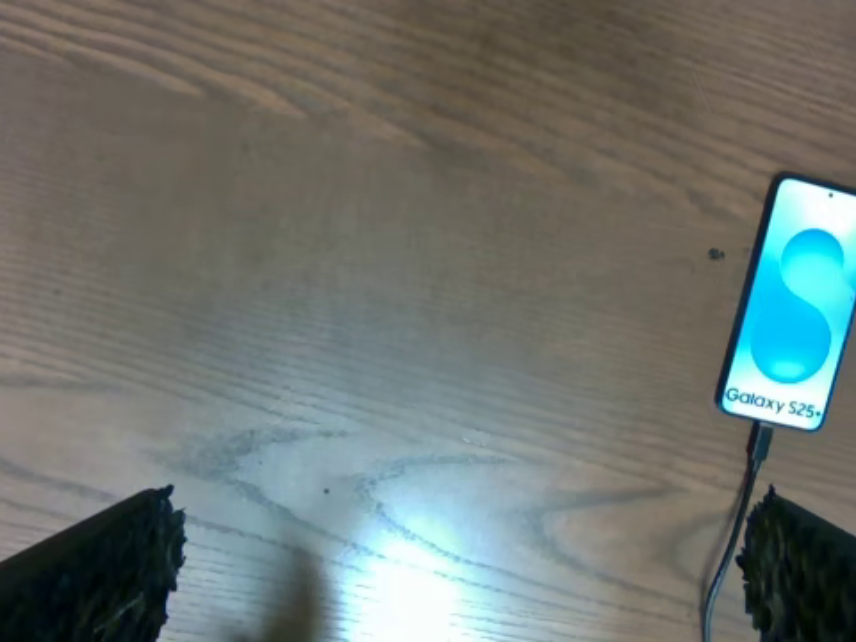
forward gap from the jaw tips along the tool axis to the phone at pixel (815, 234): 0.290 m
required lateral move for the phone: right
